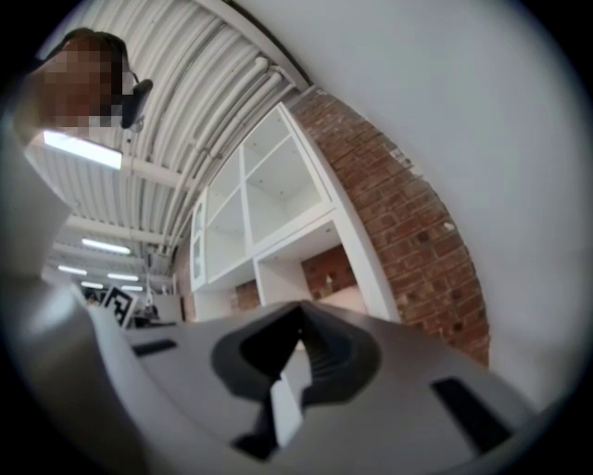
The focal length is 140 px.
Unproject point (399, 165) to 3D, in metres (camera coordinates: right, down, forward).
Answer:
(0.423, -0.289, 0.478)

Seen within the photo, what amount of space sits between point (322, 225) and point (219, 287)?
0.805 metres

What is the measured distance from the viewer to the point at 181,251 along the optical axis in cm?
261.3

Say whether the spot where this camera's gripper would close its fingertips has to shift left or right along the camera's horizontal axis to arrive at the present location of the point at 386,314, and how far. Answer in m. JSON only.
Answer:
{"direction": "right", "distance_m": 0.149}

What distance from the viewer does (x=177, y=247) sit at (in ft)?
9.696

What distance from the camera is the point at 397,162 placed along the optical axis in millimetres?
484

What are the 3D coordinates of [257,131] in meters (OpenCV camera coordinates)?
(-0.219, -0.536, 0.615)

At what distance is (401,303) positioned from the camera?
401 millimetres

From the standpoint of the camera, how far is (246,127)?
3.601 feet

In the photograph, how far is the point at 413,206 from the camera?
43.4 centimetres

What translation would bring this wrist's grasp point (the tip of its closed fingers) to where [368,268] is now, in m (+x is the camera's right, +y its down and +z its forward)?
(0.125, 0.005, 0.114)

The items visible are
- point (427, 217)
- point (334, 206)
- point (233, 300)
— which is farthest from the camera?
point (233, 300)

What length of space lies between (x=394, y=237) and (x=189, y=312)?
2898 millimetres

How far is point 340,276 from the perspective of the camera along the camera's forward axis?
0.556 meters

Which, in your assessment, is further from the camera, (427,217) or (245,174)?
(245,174)

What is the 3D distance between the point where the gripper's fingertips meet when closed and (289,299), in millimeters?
362

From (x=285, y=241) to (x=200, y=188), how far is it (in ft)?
6.579

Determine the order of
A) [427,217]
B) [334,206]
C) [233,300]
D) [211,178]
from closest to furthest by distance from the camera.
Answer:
1. [334,206]
2. [427,217]
3. [233,300]
4. [211,178]

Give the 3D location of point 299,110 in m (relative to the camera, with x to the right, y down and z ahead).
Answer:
(0.005, -1.034, 0.947)

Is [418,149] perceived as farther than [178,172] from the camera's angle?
No

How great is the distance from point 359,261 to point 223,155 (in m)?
1.798

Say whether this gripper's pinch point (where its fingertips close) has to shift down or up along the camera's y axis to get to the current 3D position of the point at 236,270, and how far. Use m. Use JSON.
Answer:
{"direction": "down", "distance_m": 0.088}

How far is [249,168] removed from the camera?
0.599 metres

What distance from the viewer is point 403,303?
0.397 metres

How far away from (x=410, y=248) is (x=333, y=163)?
21.18 inches

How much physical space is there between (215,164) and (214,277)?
1.520 meters

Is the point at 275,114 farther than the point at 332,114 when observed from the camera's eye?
No
